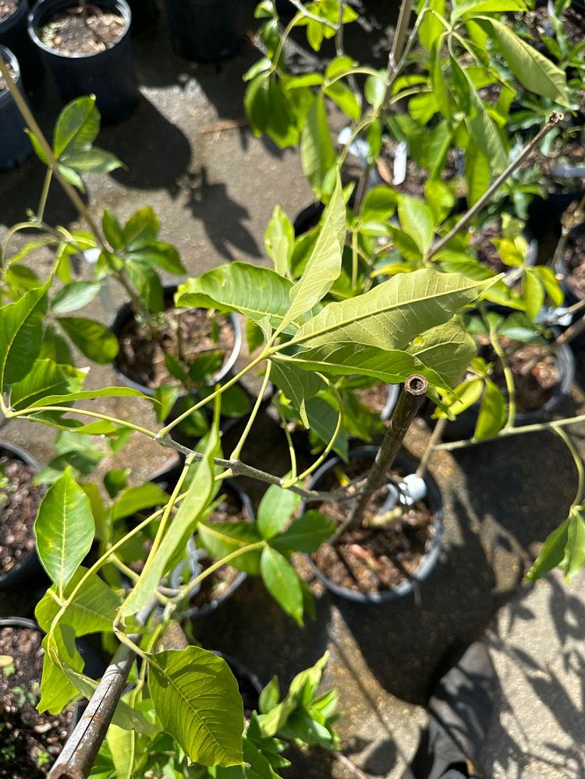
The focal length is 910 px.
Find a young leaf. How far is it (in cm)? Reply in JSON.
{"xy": [394, 310], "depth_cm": 52.2}
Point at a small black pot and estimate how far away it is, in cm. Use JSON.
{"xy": [430, 542], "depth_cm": 112.2}
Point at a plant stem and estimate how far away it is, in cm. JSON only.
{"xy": [388, 446], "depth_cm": 72.4}
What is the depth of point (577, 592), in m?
1.22
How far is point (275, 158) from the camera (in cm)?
155.7
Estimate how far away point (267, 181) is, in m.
1.53
